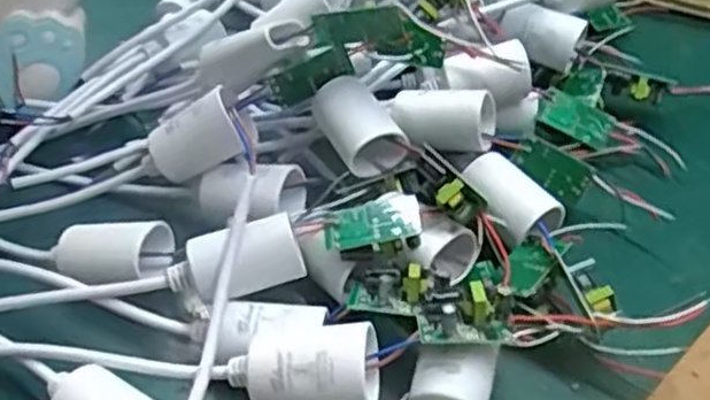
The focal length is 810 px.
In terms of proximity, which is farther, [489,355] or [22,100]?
[22,100]

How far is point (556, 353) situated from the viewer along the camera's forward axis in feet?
1.056

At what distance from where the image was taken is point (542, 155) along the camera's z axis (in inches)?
14.81

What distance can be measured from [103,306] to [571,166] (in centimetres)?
21.5

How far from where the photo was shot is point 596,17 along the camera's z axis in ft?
1.602

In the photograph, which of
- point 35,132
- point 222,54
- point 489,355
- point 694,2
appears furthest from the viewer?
point 694,2

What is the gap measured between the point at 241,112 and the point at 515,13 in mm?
165

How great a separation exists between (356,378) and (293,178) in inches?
4.61

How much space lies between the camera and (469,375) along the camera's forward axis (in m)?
0.291

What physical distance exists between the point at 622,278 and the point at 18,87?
0.318 meters

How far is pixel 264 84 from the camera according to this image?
1.197 ft

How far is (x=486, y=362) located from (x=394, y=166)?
0.337 ft

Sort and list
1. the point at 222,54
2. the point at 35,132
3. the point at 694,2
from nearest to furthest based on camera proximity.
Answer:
the point at 222,54 < the point at 35,132 < the point at 694,2

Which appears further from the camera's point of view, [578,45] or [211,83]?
[578,45]

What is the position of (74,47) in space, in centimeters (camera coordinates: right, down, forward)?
(-15.1, -8.2, 43.6)

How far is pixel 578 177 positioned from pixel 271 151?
146 mm

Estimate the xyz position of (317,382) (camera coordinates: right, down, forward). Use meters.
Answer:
(-0.013, 0.062, 0.275)

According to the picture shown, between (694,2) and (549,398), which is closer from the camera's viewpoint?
(549,398)

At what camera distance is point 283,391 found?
27.8 cm

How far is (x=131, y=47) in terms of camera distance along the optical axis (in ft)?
1.439

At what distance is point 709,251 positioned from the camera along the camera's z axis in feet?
1.214

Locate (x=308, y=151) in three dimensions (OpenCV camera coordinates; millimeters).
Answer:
(-23, -24, 404)

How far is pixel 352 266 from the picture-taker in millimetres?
324
